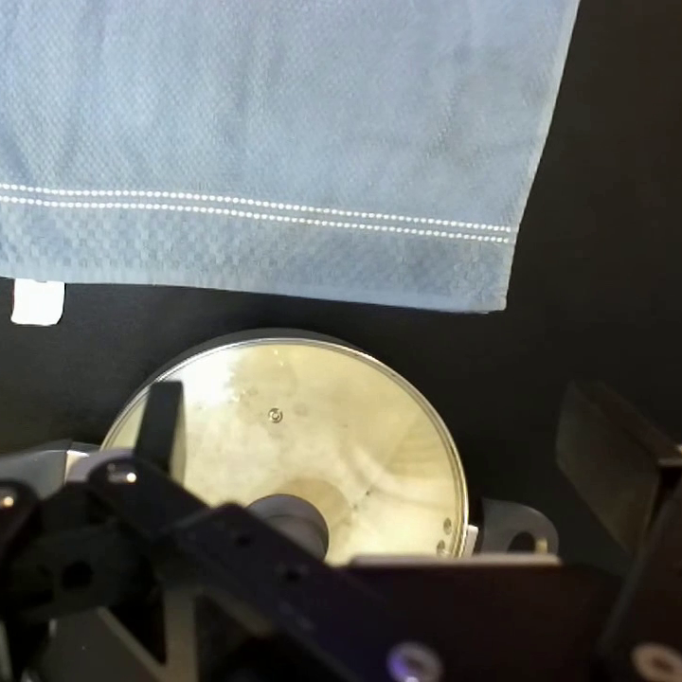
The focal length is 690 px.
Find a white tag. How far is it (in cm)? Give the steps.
Pixel: (37, 301)
Edge pixels: (12, 301), (63, 305)
Apparent size = sqrt((63 - 12)**2 + (305 - 301)**2) = 51 px
Actual size ~ 3.8 cm
Distance = focal length * actual size / apparent size = 690 * 3.8 / 51 = 51.4 cm
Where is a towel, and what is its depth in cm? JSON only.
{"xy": [242, 134], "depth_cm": 50.1}
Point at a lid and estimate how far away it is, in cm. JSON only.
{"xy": [355, 456], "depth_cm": 48.7}
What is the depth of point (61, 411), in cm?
54.7
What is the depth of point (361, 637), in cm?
7.2
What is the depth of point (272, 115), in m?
0.50
